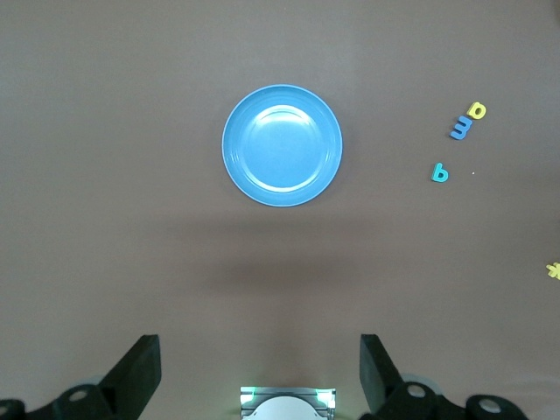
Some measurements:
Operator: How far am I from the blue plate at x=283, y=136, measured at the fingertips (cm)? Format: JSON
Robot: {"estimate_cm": 44.9}
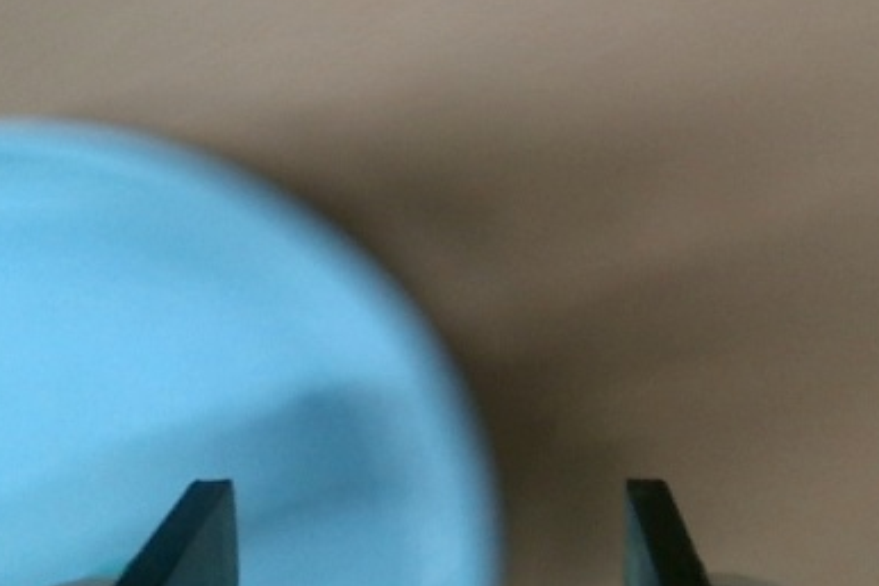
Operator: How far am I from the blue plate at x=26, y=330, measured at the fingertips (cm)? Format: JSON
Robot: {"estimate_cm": 10.6}
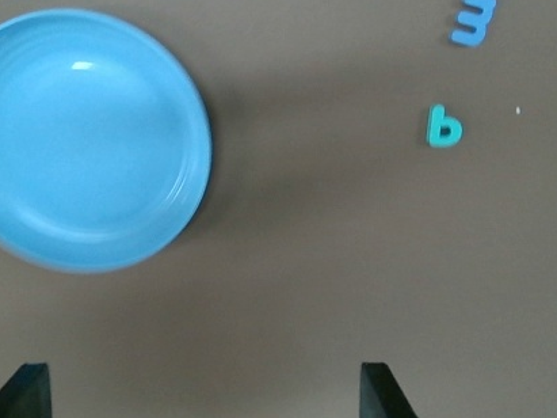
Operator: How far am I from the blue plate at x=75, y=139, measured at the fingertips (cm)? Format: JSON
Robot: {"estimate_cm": 27.7}
